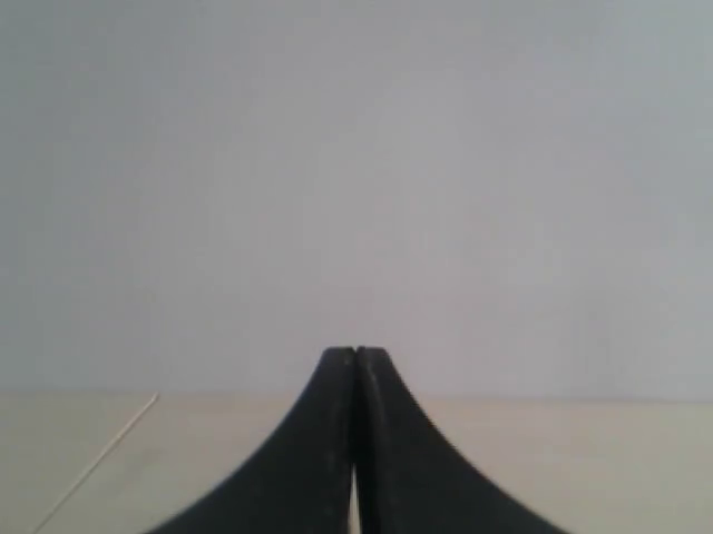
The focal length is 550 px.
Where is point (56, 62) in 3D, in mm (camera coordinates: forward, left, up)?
(627, 338, 204)

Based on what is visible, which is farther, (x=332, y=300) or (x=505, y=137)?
(x=332, y=300)

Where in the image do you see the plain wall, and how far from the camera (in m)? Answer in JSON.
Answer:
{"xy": [357, 166], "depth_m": 0.639}

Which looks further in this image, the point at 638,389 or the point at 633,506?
the point at 638,389

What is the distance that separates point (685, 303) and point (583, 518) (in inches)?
11.97

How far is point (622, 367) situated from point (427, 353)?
0.24 m

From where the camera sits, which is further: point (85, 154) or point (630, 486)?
point (85, 154)

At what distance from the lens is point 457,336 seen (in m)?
0.69

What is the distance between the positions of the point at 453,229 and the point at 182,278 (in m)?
0.34

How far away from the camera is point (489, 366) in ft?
2.29

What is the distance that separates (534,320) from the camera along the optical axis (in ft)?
2.22

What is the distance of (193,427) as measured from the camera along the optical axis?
0.67 metres

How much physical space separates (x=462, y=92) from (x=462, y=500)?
1.918ft

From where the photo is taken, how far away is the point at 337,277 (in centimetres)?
68.0

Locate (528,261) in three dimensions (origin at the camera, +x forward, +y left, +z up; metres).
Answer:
(0.656, -0.208, -0.023)

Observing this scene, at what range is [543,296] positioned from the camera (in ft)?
2.19

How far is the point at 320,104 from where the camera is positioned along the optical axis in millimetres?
621

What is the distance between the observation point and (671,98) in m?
0.59
